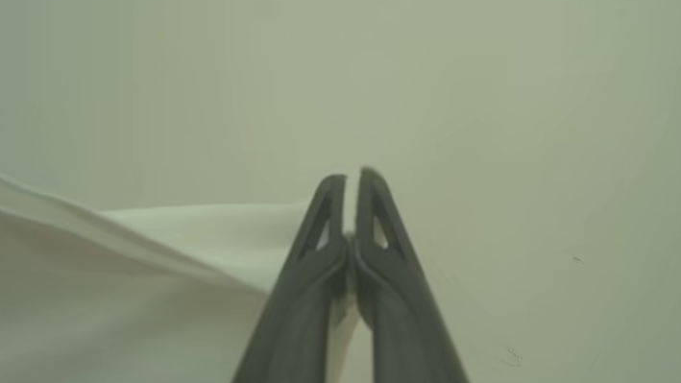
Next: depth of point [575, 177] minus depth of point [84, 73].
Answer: Around -7.9 cm.
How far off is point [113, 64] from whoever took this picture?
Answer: Around 42.2 cm.
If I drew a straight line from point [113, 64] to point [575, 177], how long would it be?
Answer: Around 40.1 cm.
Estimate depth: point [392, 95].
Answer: Around 38.9 cm.
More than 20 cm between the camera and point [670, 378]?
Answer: Yes.
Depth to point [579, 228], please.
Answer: Around 34.3 cm.
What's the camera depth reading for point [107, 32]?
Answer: Around 41.8 cm.
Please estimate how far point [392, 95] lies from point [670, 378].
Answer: Around 29.7 cm.
